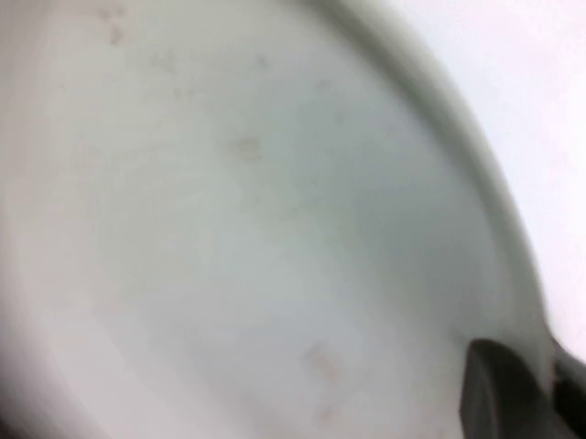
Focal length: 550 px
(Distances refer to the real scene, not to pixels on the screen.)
Input: How far apart, point to point, are the spot at (547, 370) and the spot at (538, 363)?
Output: 0.3 centimeters
Input: distance camera the spot at (547, 370)
Output: 10.0 centimeters
Input: Guess how far the spot at (512, 358) is from the lens.
Output: 10.2 centimeters
Input: How far does the camera sit from the spot at (530, 412)?
Output: 8.5 centimeters
Input: What is the true 3D distance from the spot at (548, 363) to the spot at (530, 412)?
Output: 2.0 centimeters
Input: Depth estimate for the spot at (548, 363), please.
Output: 10.1 centimeters
Input: I want to know how far the spot at (524, 369) is from the camera.
Output: 9.8 centimeters
